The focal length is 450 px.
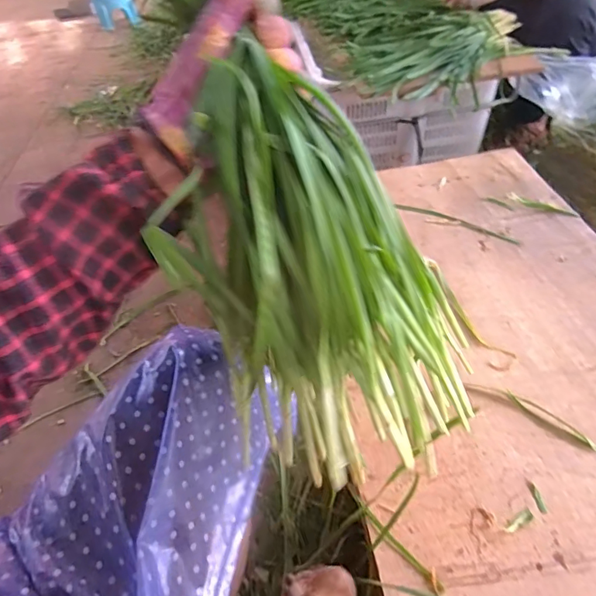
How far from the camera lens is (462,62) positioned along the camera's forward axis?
899mm

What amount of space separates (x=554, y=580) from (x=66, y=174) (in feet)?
1.698

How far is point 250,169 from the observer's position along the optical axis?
0.248m

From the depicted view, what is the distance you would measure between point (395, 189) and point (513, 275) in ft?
0.893

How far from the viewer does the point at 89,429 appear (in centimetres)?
40.6

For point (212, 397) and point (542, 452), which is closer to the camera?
point (212, 397)

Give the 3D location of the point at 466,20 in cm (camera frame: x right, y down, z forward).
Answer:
(38.5, -64.0, 96.7)

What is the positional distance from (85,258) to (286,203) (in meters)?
0.129

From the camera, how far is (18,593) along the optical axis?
0.345 m

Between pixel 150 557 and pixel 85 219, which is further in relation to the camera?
pixel 150 557

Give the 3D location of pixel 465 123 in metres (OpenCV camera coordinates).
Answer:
(0.415, -0.439, 1.083)

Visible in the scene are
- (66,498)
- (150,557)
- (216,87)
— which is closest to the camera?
(216,87)

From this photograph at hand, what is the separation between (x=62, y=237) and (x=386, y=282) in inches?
7.85

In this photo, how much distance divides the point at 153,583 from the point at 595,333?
0.568 metres

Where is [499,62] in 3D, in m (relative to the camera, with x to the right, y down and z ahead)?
(0.428, -0.504, 0.912)

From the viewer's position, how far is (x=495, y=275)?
0.673 meters

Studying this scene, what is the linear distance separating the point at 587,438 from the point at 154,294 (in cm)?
83.1

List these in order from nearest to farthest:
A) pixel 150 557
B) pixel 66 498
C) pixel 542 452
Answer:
pixel 150 557 < pixel 66 498 < pixel 542 452

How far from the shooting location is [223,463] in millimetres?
421

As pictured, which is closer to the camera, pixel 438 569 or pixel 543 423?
pixel 438 569

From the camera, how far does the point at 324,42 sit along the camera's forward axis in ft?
3.665

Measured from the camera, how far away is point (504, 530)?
46.3 centimetres

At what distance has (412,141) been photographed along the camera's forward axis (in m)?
1.097
